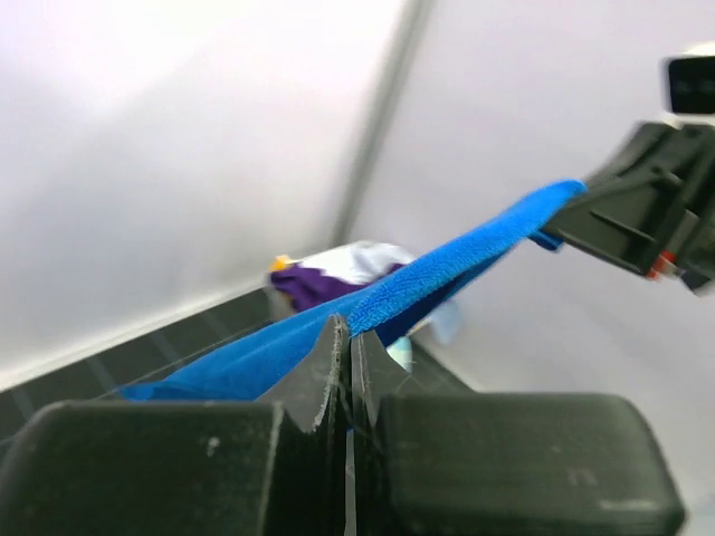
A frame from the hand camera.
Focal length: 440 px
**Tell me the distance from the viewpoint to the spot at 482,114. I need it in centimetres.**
Roughly 82.5 centimetres from the viewpoint.

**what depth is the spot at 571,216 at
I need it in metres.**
That's 0.282 metres.

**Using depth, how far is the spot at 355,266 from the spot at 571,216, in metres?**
The distance is about 0.746 metres.

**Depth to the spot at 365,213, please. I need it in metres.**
It's roughly 1.081 metres from the lens.

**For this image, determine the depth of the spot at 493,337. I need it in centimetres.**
Looks like 95.4 centimetres.

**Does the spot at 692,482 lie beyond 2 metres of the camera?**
no

